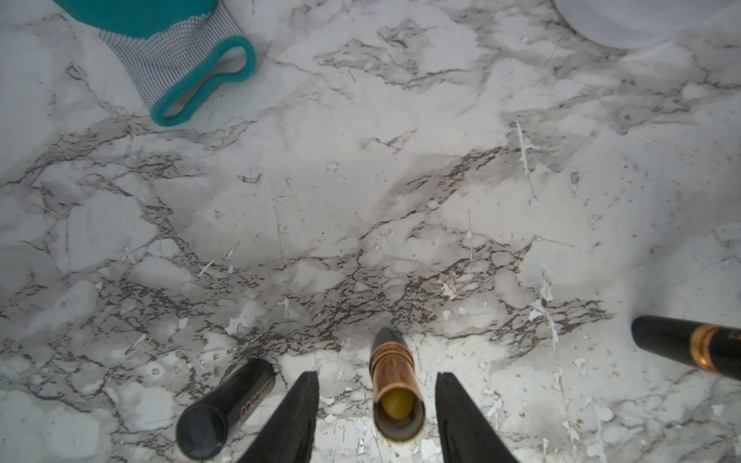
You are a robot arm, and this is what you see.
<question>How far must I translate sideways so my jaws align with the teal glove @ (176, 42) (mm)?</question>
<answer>117 to the left</answer>
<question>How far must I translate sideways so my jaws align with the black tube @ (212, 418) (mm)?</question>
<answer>62 to the left</answer>
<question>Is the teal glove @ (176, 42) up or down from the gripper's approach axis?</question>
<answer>up</answer>
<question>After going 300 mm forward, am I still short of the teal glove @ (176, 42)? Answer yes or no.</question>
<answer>No</answer>
